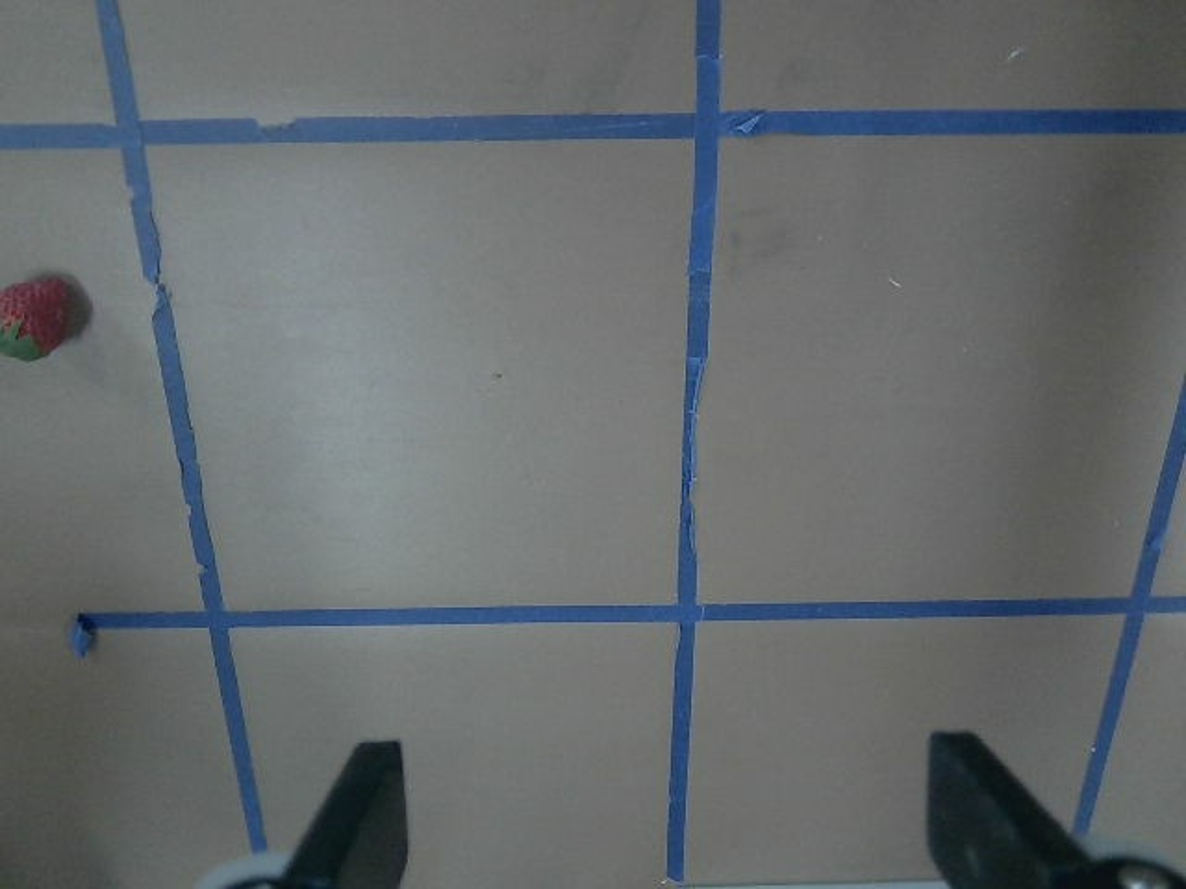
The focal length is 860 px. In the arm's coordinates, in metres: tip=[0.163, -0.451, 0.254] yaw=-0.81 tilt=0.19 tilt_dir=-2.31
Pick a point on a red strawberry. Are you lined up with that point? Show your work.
Red strawberry: pixel (34, 306)
Where the gripper would land: (616, 411)
Offset right in the picture ~ -0.248 m
Offset up in the picture ~ 0.060 m
Picture right, in the arm's axes = (cos(yaw), sin(yaw)) = (cos(-0.81), sin(-0.81)) = (0.689, -0.724)
Picture up, in the arm's axes = (-sin(yaw), cos(yaw)) = (0.724, 0.689)
Move = offset right * picture right + offset up * picture up = -0.248 * (0.689, -0.724) + 0.060 * (0.724, 0.689) = (-0.127, 0.221) m
Goal = tip + move = (0.163, -0.451) + (-0.127, 0.221) = (0.036, -0.230) m
Length of the move = sqrt((-0.127)**2 + 0.221**2) = 0.255 m
Lined up (within 0.02 m)? 0.255 >= 0.02, so no
